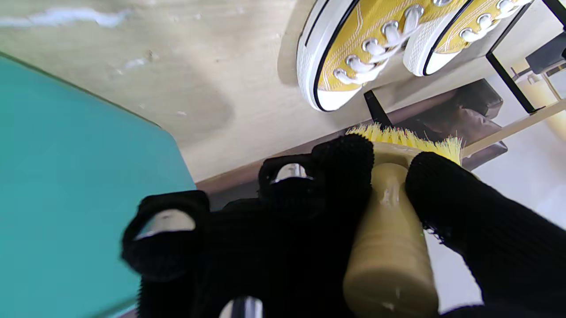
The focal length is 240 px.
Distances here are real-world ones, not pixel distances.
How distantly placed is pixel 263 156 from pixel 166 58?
0.332 m

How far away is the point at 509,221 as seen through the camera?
0.075 meters

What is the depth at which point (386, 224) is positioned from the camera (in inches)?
3.36

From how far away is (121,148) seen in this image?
0.175 meters

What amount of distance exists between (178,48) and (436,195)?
0.591 ft

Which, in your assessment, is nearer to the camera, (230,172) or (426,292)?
(426,292)

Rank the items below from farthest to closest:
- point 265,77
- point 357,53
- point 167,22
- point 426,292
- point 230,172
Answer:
point 230,172 → point 265,77 → point 357,53 → point 167,22 → point 426,292

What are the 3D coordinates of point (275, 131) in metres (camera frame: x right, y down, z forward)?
(-0.022, -0.042, 0.394)

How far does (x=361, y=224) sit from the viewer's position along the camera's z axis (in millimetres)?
90

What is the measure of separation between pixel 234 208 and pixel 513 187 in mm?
748

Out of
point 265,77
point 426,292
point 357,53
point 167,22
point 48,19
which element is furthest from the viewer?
point 265,77

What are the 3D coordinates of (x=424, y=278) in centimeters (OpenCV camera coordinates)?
(3.9, 3.5, 6.9)

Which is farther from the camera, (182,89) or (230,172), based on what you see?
(230,172)

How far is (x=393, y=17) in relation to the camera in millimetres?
159

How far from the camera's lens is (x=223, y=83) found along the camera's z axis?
0.227 m

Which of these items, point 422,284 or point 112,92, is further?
point 112,92

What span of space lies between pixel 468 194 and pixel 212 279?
91 millimetres

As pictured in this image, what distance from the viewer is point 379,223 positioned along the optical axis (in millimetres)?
86

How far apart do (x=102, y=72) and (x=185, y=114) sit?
0.285ft

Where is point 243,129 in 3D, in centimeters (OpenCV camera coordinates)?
(-6.2, -3.9, 33.4)

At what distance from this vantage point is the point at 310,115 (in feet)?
1.286

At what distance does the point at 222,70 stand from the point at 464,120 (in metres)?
0.639

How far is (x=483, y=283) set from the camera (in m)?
0.077
